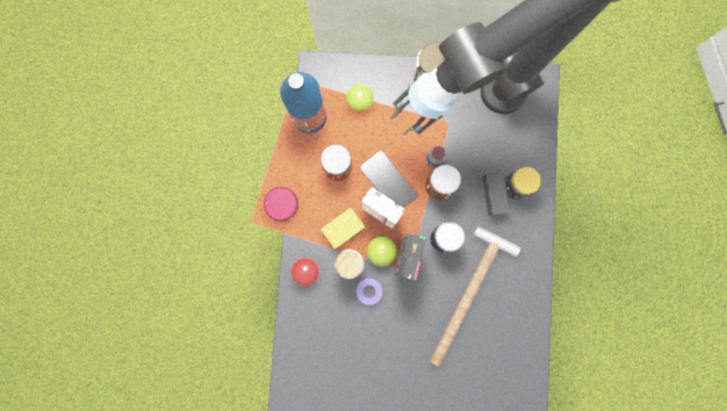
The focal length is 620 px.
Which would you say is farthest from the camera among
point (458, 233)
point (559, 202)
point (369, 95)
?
point (559, 202)

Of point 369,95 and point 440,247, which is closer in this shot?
point 440,247

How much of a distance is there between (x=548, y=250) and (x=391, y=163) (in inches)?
16.88

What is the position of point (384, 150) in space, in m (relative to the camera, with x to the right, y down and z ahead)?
(0.053, -0.138, 1.552)

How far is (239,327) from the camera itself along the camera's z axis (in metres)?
2.358

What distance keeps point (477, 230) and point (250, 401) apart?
1.278 metres

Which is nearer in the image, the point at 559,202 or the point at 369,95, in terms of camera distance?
the point at 369,95

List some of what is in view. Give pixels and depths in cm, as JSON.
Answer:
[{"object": "jar", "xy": [443, 182], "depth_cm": 141.3}, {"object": "can", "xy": [281, 203], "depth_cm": 150.5}, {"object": "box", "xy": [410, 257], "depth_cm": 133.5}]

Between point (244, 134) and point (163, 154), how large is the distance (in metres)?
0.340

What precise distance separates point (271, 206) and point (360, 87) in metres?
0.363

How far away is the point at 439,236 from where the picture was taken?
1.409 metres

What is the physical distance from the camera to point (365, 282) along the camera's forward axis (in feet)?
4.928

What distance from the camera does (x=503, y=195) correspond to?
1487mm

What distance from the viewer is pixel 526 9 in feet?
3.243

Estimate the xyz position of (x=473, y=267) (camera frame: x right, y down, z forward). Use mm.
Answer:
(264, 149, 1524)

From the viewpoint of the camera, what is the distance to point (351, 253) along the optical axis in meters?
1.390

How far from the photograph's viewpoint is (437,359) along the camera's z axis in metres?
1.478

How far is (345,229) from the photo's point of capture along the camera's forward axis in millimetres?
1495
